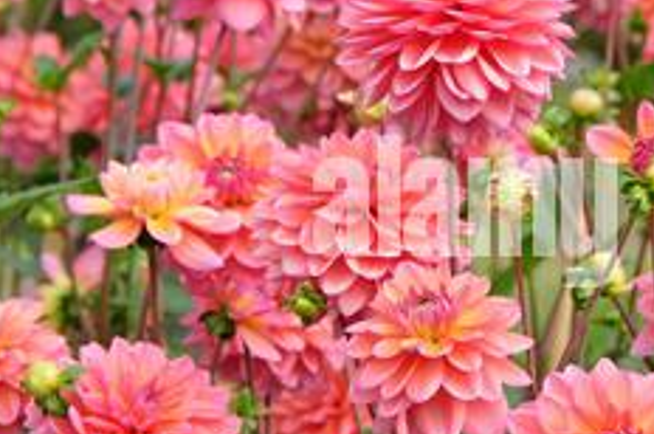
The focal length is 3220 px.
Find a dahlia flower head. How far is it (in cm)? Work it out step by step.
Position in the image: (458, 40)
Edge pixels: (342, 43), (570, 35)
Span in pixels = sqrt((570 - 342)^2 + (43 - 35)^2) = 228 px
Real span ≈ 13.1 cm
Depth = focal length * real span / span in pixels = 3220 * 13.1 / 228 = 185.0 cm
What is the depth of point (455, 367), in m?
1.812
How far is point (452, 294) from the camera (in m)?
1.824
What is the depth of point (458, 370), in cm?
181.4
